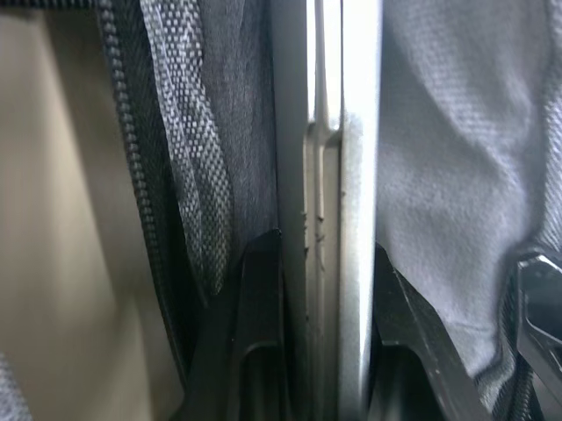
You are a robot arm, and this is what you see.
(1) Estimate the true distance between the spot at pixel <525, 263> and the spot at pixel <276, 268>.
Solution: 5.8 cm
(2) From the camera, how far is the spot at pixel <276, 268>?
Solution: 6.8 cm
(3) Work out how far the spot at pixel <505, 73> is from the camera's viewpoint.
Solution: 6.3 cm
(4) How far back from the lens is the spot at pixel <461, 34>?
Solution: 6.1 cm
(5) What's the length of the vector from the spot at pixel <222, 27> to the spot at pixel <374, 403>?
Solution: 7.7 cm
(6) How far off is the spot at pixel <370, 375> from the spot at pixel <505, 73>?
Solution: 6.1 cm
